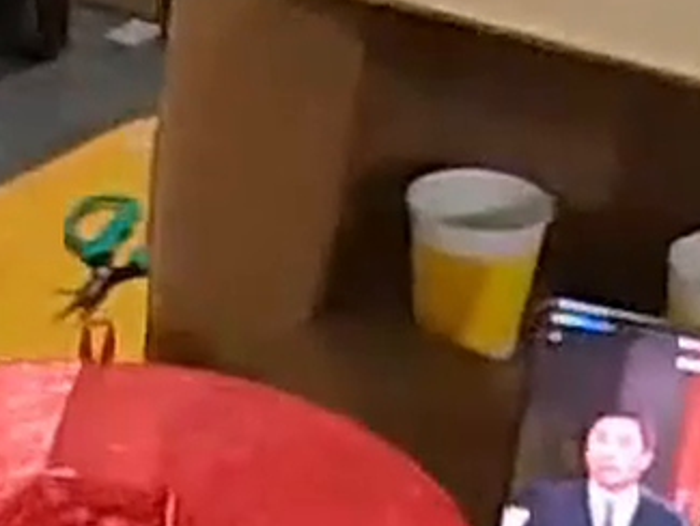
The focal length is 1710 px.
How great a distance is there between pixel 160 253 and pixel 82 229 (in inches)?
10.46

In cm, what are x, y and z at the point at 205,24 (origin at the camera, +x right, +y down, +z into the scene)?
(-6.3, -10.3, 74.2)

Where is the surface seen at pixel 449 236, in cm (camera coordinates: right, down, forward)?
(4.8, -1.3, 85.3)

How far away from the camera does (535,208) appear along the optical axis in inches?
34.70

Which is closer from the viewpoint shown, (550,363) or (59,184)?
(550,363)

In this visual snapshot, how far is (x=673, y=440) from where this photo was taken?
65.1 cm

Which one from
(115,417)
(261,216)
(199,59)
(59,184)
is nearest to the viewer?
(115,417)

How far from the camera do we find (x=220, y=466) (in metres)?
0.610

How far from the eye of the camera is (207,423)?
2.089 ft

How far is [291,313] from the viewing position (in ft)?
2.885

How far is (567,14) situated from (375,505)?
203mm

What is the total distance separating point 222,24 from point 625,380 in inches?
9.33

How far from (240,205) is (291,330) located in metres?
0.098

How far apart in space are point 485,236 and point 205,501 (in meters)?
0.312

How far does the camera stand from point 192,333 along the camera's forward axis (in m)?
0.827

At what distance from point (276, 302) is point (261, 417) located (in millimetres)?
224

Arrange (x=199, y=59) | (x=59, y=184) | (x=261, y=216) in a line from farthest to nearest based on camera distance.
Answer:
1. (x=59, y=184)
2. (x=261, y=216)
3. (x=199, y=59)

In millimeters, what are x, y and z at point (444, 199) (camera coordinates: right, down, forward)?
(46, -31, 856)

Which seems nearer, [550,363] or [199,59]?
[550,363]

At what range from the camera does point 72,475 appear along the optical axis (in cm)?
59.2

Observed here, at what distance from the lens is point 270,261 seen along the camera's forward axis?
2.778ft

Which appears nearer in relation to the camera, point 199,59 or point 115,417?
point 115,417

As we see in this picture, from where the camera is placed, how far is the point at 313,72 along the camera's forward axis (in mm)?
811
